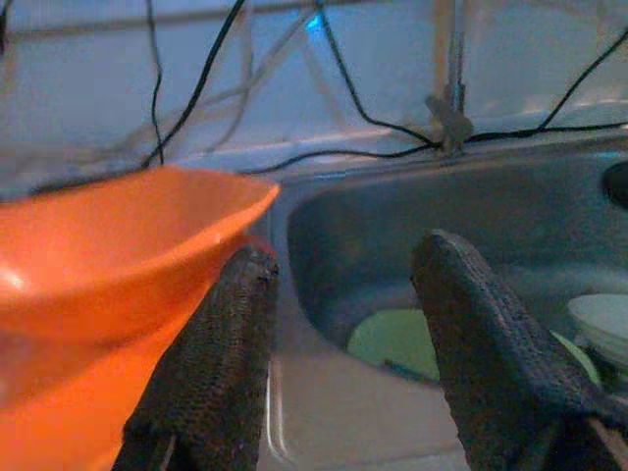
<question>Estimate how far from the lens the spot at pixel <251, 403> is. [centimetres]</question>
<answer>6.8 cm</answer>
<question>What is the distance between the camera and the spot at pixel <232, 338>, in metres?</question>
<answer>0.067 m</answer>
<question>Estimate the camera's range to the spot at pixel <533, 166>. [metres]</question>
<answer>0.485 m</answer>
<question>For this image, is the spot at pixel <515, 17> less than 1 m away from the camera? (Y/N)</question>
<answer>Y</answer>
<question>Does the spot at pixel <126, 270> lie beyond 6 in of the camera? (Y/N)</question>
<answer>N</answer>
